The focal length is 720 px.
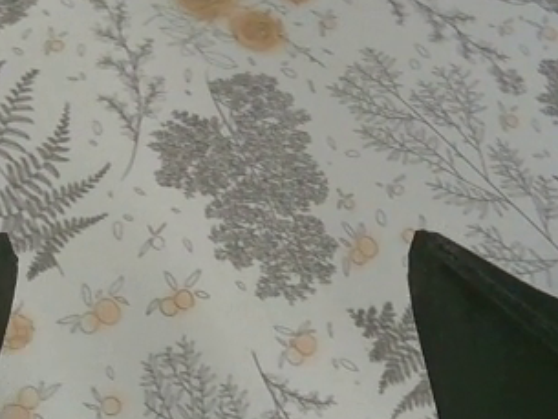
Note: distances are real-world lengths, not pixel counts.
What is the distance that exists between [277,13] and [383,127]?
9.3cm

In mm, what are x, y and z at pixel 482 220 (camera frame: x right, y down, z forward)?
(104, 5, 383)

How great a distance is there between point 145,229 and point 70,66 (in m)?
0.106

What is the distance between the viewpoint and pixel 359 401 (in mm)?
337

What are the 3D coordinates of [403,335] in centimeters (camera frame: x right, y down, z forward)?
(5.8, 5.9, 35.2)

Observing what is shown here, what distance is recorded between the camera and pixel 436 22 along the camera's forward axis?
43.1cm

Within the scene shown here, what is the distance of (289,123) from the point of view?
1.280 feet

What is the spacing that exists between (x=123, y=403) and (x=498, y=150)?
0.236 meters

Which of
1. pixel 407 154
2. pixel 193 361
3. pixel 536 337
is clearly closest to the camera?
pixel 536 337

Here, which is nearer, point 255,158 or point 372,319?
point 372,319

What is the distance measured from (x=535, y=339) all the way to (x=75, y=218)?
290 millimetres

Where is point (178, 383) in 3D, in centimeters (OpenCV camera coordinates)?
(-4.6, 7.8, 32.8)

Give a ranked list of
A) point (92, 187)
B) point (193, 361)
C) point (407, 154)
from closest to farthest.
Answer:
1. point (193, 361)
2. point (92, 187)
3. point (407, 154)

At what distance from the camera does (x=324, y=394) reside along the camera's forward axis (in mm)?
336

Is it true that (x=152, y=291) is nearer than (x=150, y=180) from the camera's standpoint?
Yes

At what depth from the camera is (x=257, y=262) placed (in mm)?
356

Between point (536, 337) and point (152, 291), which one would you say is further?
point (152, 291)

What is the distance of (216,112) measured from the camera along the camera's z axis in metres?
0.386

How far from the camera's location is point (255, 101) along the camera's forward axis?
39.2 cm

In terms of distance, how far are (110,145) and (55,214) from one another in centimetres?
4.7

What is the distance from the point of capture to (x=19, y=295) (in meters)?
0.333

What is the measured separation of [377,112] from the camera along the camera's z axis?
15.76 inches

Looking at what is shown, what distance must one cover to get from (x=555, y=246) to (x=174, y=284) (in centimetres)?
19.6
